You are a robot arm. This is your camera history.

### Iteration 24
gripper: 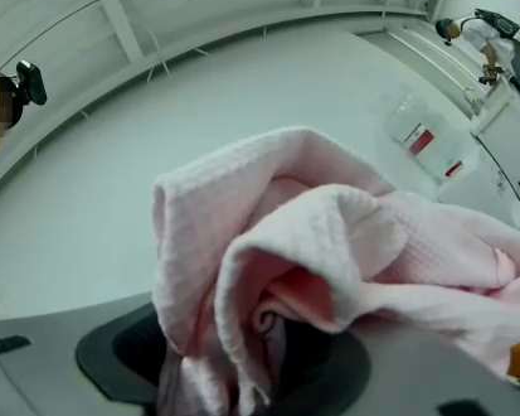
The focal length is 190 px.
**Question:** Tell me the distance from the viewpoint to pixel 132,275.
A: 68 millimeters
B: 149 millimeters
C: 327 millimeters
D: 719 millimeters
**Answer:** D: 719 millimeters

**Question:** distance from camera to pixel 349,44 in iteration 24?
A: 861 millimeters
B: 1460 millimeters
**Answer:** B: 1460 millimeters


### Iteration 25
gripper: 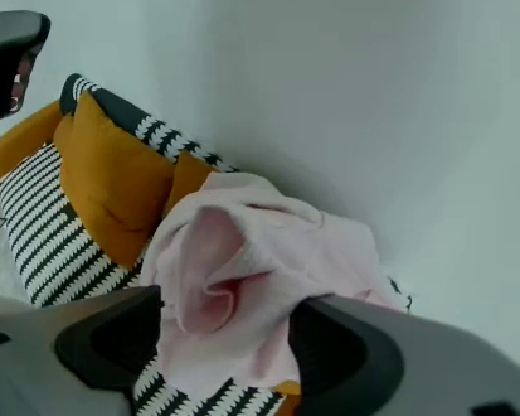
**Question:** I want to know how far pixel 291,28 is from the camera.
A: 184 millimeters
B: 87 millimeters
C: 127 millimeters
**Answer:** A: 184 millimeters

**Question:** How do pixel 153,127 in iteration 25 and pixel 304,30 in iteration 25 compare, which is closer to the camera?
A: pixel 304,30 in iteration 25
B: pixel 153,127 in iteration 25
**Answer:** A: pixel 304,30 in iteration 25

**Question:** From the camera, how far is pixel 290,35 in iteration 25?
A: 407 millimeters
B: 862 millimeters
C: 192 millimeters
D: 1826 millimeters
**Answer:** C: 192 millimeters

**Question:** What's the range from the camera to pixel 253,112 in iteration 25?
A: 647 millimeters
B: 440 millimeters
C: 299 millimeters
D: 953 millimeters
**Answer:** C: 299 millimeters

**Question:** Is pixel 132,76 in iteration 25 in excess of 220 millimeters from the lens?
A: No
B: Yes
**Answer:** B: Yes

